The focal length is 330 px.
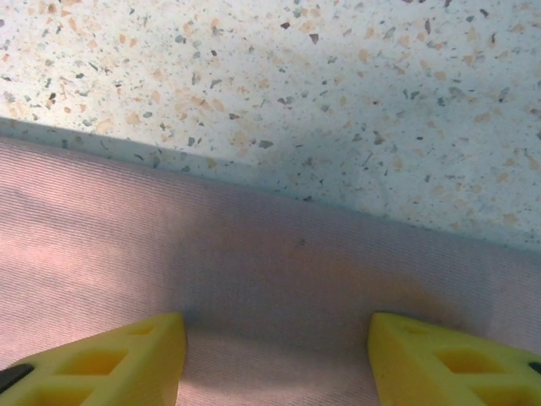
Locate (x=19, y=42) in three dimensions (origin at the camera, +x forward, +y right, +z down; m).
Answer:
(0.095, -0.073, -0.048)

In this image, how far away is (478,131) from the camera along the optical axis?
0.09m

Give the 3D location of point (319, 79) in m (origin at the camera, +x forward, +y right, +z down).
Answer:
(0.089, 0.013, -0.034)

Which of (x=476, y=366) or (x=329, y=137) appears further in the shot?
(x=329, y=137)

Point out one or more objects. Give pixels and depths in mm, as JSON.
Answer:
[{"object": "pink fabric", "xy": [254, 280], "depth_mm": 95}]

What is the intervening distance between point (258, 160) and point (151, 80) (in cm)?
3.8

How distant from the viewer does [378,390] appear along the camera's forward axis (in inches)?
3.45

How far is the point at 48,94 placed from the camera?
9.6 cm

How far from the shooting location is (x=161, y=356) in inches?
3.04

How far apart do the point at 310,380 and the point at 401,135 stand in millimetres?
73

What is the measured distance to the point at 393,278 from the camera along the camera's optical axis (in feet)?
0.30

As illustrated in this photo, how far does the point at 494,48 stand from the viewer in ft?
0.28

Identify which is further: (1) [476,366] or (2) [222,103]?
(2) [222,103]

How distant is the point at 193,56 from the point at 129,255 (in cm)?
6.0

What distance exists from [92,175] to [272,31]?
6.5 cm

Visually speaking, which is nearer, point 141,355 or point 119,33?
point 141,355

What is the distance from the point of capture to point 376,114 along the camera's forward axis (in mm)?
88

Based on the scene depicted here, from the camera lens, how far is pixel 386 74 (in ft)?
0.28
